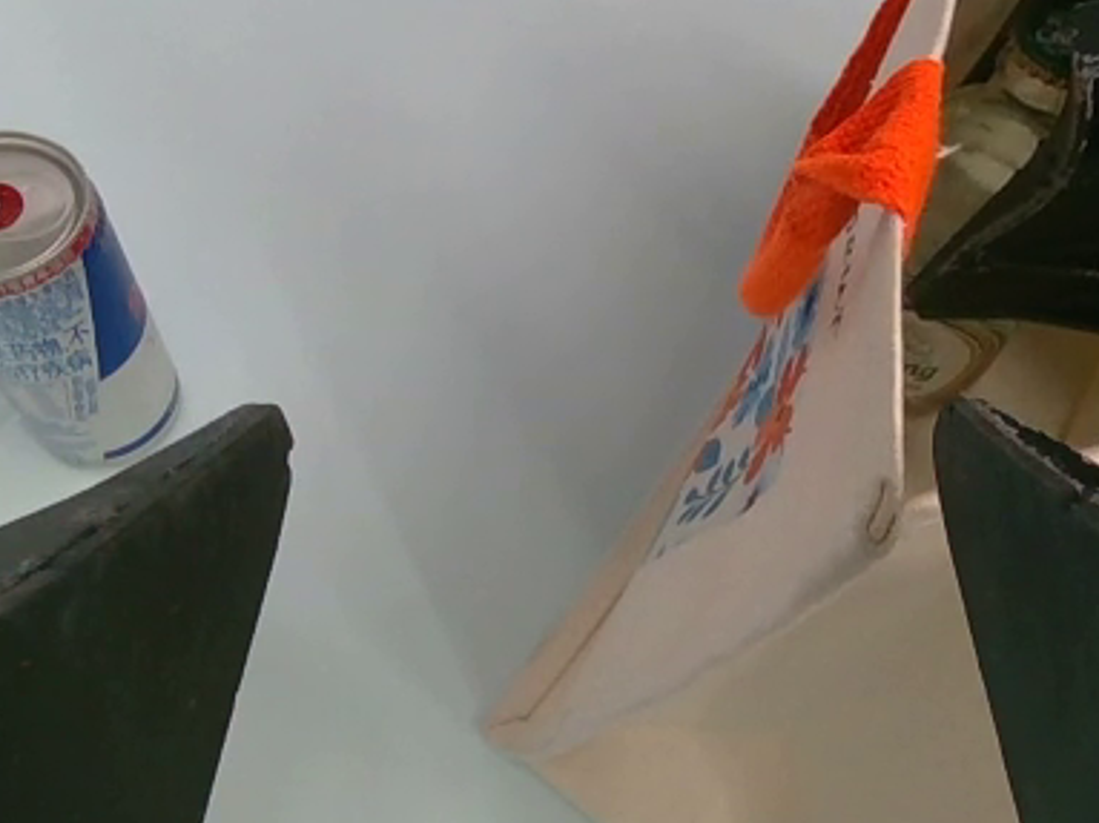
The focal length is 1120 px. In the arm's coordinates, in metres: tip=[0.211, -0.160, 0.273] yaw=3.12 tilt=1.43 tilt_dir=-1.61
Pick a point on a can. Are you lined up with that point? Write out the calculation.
Can: at (1, 227)
Going straight down, the gripper lands at: (519, 751)
Offset right in the picture ≈ -0.152 m
Offset up in the picture ≈ 0.112 m
Picture right, in the arm's axes = (cos(yaw), sin(yaw)) = (cos(3.12), sin(3.12)) = (-1.000, 0.022)
Picture up, in the arm's axes = (-sin(yaw), cos(yaw)) = (-0.022, -1.000)
Move = offset right × picture right + offset up × picture up = -0.152 × (-1.000, 0.022) + 0.112 × (-0.022, -1.000) = (0.150, -0.115) m
Goal = tip + move = (0.211, -0.160) + (0.150, -0.115) = (0.361, -0.275) m
Length of the move = √(0.150² + (-0.115)²) = 0.189 m
Lined up (within 0.02 m)? 0.189 ≥ 0.02, so no
